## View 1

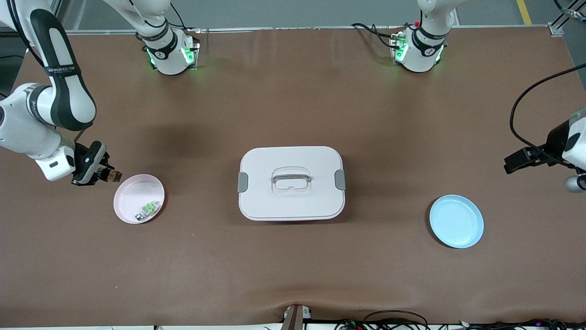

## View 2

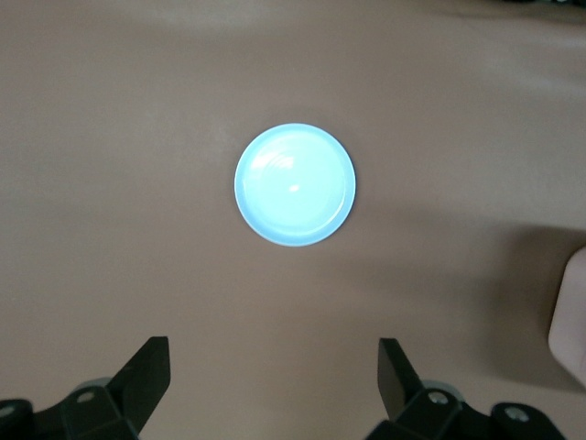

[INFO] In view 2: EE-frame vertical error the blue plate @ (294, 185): 8.9 cm up
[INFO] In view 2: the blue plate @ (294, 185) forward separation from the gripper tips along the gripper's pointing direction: 40.0 cm
